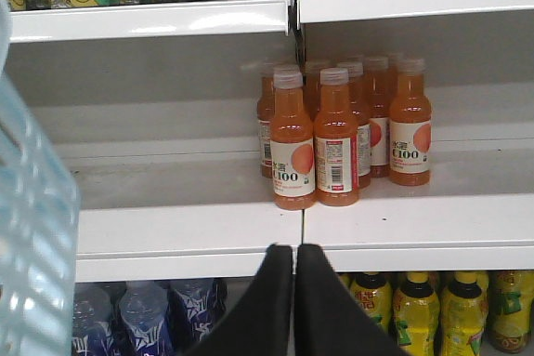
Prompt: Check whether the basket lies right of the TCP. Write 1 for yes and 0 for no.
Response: 0

